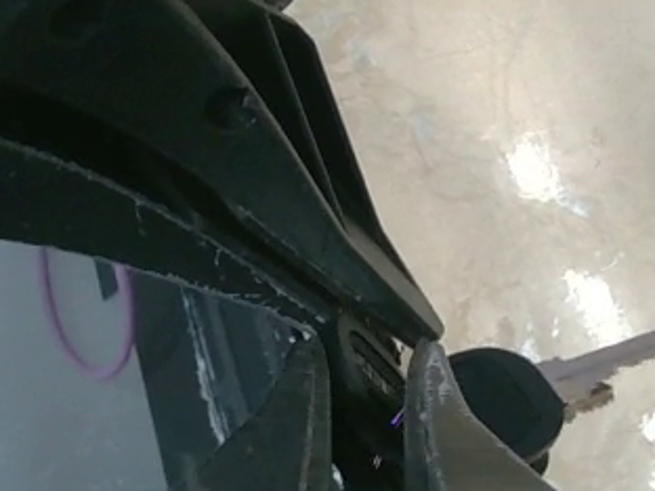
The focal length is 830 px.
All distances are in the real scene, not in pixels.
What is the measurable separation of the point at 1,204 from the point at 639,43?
11.85 inches

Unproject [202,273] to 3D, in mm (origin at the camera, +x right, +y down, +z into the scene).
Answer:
(-23, 5, 155)

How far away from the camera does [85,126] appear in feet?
0.446

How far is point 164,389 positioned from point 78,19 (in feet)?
1.295

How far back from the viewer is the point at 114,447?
50.1 cm

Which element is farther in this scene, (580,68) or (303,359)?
(580,68)

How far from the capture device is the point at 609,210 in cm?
34.6

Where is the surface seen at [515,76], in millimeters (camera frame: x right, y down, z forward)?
(89, -80, 386)

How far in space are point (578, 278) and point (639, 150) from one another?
6.0cm

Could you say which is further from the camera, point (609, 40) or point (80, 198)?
point (609, 40)

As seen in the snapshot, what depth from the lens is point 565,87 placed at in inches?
14.53

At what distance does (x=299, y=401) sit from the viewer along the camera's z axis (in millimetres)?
108

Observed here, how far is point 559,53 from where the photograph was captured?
0.374m

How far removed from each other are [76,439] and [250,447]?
46.7cm

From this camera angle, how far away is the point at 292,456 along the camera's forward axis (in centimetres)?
9.0

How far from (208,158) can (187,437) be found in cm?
35.1

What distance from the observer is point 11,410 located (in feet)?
1.875

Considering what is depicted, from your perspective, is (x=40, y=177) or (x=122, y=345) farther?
(x=122, y=345)

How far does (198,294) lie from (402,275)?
1.018ft

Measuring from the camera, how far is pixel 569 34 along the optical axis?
1.222ft

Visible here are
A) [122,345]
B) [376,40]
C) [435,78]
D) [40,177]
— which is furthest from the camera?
[122,345]

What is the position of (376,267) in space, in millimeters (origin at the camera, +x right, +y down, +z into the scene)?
(10, 5, 168)

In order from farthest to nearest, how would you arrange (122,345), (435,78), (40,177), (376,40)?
(122,345)
(376,40)
(435,78)
(40,177)
